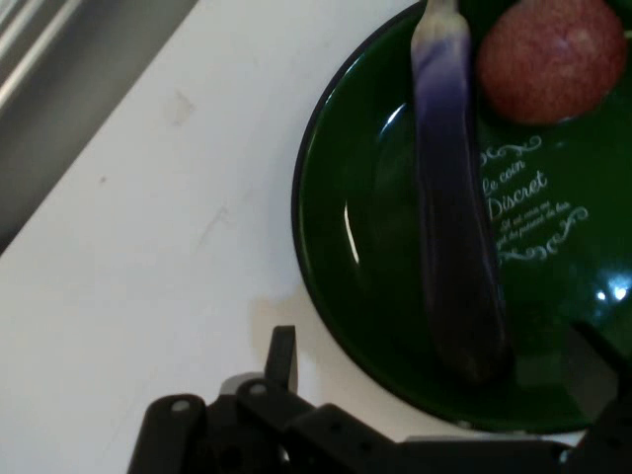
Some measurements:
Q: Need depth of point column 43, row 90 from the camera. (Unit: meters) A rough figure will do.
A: 0.42 meters.
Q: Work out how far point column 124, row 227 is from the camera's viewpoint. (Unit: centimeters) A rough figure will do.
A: 39 centimeters.
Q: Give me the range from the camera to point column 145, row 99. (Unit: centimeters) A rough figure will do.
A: 39 centimeters.
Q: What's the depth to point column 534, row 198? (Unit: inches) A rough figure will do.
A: 12 inches.
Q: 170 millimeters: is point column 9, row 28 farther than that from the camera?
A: Yes.
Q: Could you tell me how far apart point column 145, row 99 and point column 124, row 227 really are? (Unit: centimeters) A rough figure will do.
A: 8 centimeters.
